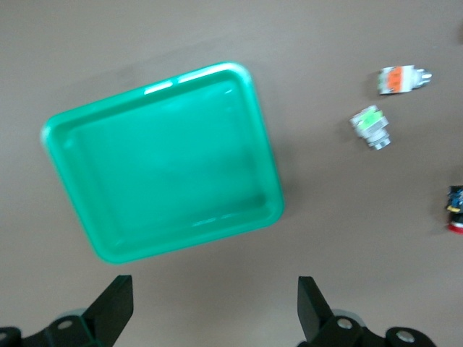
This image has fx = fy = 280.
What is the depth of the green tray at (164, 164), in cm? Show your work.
Real size ≈ 32.6 cm
Edge pixels: (69, 194), (267, 137)
Apparent size = √((267 - 69)² + (194 - 137)²) = 206 px
Distance = focal length · real size / apparent size = 280 · 32.6 / 206 = 44.3 cm
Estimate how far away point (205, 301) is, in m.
0.55
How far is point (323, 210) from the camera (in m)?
0.49
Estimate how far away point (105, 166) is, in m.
0.47
